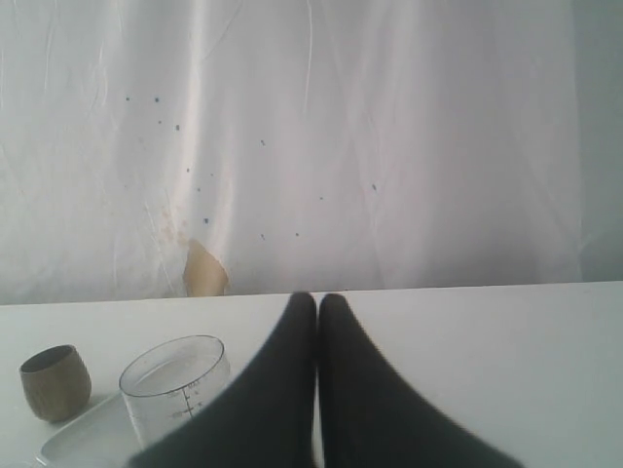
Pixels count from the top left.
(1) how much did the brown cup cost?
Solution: can't tell from a photo
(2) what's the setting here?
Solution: A plain white tabletop with a pale, translucent sheet hanging behind it.
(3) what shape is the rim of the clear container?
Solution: round
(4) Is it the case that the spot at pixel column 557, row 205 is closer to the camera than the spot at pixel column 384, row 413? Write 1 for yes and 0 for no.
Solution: 0
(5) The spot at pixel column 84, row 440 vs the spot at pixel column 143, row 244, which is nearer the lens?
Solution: the spot at pixel column 84, row 440
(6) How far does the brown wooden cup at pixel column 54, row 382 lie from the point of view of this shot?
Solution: 23.5 inches
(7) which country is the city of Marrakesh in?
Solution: Morocco
